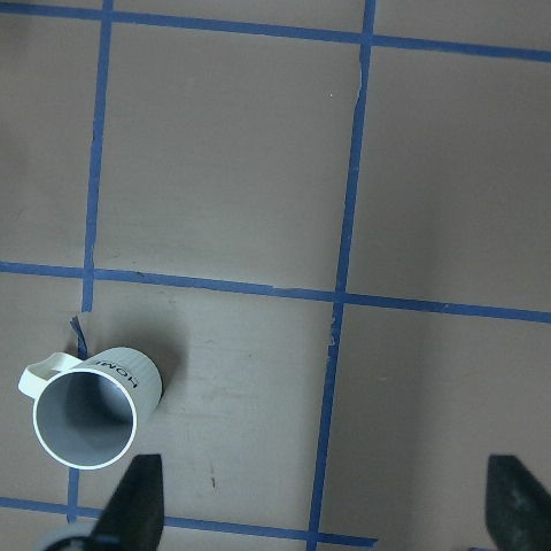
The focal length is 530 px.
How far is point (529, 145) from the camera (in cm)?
49.0
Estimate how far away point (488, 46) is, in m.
0.485
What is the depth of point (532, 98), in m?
0.487
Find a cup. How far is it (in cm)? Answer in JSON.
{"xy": [91, 402], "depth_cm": 51.0}
